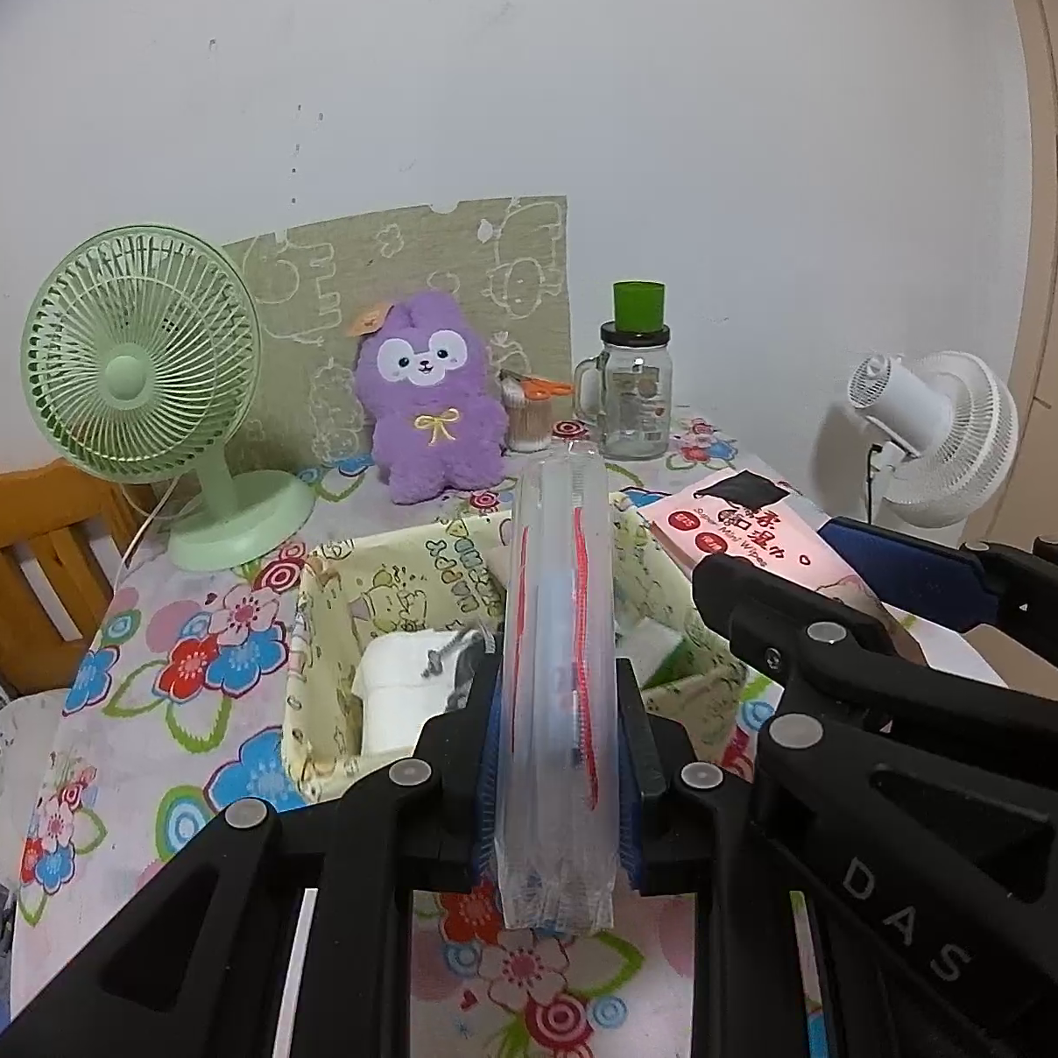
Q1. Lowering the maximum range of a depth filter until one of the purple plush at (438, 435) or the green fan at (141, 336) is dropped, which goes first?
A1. the purple plush

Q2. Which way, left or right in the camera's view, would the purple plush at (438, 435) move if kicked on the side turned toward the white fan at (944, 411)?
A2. left

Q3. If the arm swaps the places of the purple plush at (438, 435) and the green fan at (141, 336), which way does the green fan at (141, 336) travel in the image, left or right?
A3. right

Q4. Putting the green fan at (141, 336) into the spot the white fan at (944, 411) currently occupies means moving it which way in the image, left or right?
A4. right

